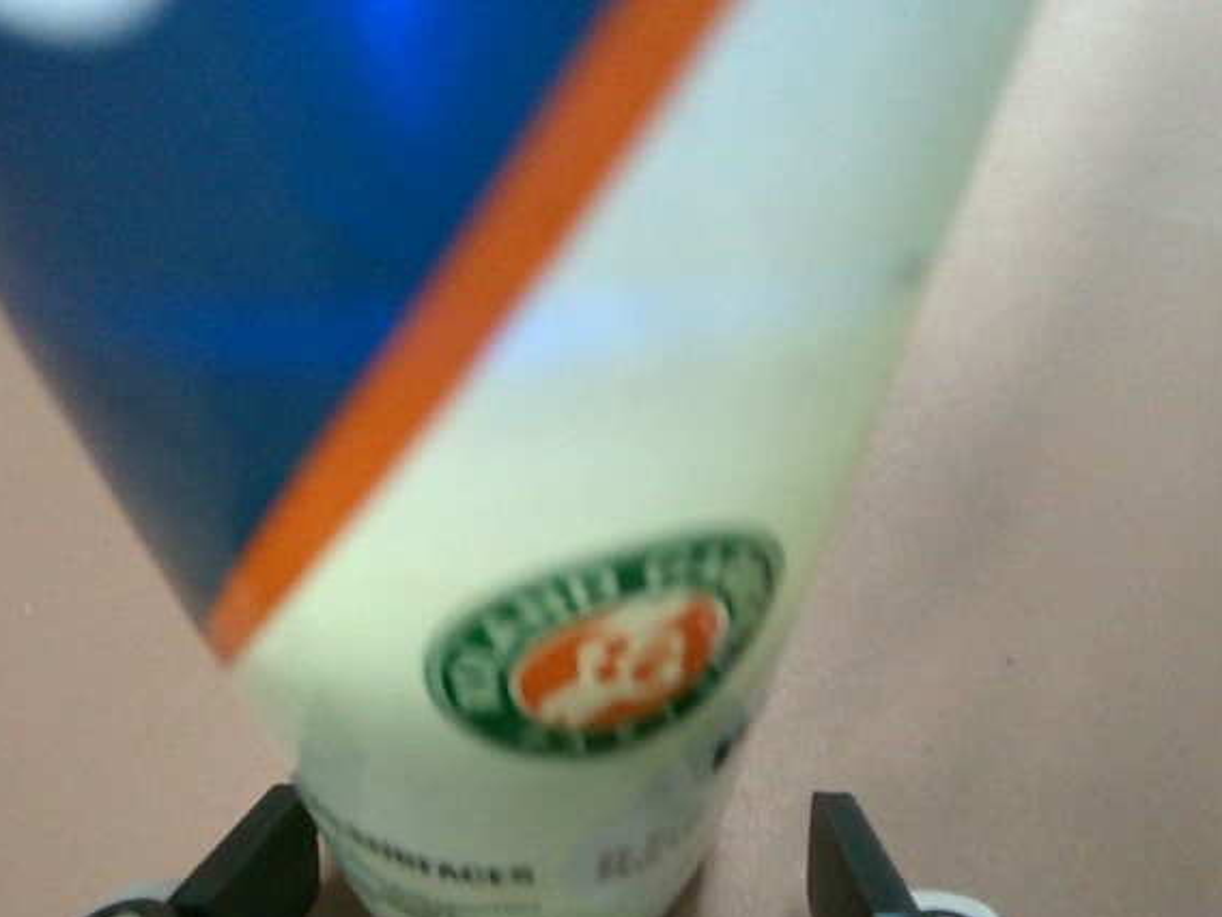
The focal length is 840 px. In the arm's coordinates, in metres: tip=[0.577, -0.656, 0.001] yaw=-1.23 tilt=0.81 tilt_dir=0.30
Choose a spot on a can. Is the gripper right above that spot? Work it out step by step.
Can: pixel (566, 431)
Spot straight below the gripper: (565, 841)
Gap right in the image ~ 0.004 m
Gap up in the image ~ -0.014 m (measured parallel to the ground, though from here the point appears above the landing spot)
Image right, in the arm's axes = (cos(yaw), sin(yaw)) = (cos(-1.23), sin(-1.23)) = (0.334, -0.942)
Image up, in the arm's axes = (-sin(yaw), cos(yaw)) = (0.942, 0.334)
Move = gap right * image right + gap up * image up = 0.004 * (0.334, -0.942) + (-0.014) * (0.942, 0.334) = (-0.012, -0.008) m
Target = tip + move = (0.577, -0.656) + (-0.012, -0.008) = (0.565, -0.664) m
Distance to move = sqrt((-0.012)**2 + (-0.008)**2) = 0.014 m
Lined up (within 0.02 m)? 0.014 < 0.02, so yes
